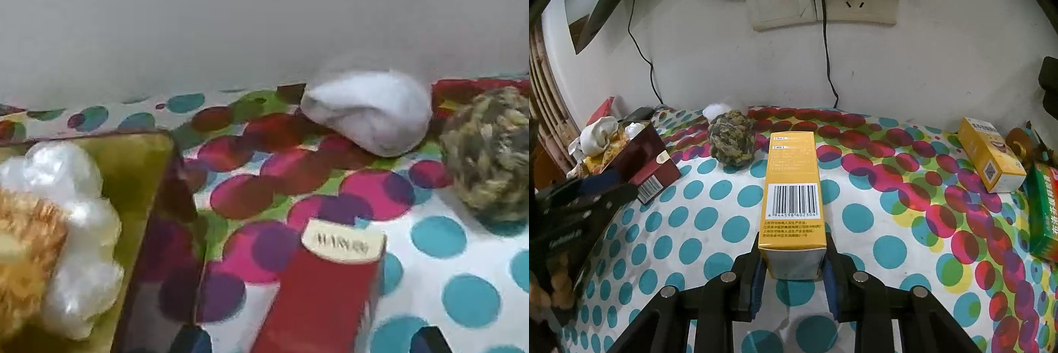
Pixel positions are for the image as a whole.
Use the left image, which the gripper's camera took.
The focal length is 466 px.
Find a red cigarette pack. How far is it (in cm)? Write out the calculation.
Location: (316, 316)
Endpoints: (272, 300), (365, 330)
Size in pixels = √((365 - 272)² + (330 - 300)²) = 98 px
Actual size ≈ 3.0 cm
Depth = focal length · actual size / size in pixels = 466 · 3.0 / 98 = 14.3 cm
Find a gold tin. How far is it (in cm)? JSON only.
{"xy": [143, 172], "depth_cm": 17.4}
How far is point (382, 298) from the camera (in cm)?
17.5
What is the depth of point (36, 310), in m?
0.135
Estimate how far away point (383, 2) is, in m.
0.256
